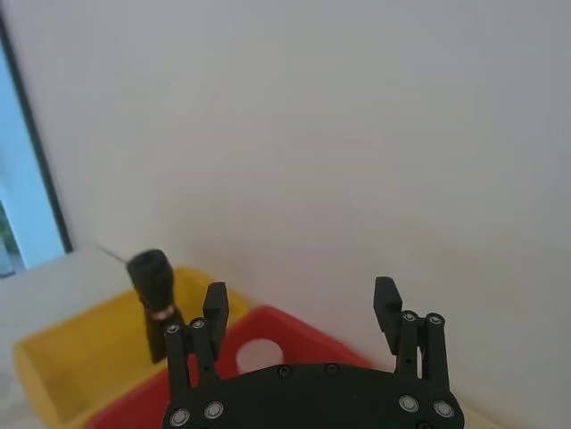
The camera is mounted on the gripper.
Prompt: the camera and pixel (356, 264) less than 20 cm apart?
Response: nope

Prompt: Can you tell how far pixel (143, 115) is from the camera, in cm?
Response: 52.5 cm

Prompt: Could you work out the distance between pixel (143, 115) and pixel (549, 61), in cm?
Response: 49.3 cm

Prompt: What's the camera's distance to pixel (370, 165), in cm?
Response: 32.3 cm

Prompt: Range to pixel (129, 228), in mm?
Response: 674 mm

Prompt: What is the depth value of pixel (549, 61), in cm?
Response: 21.0 cm

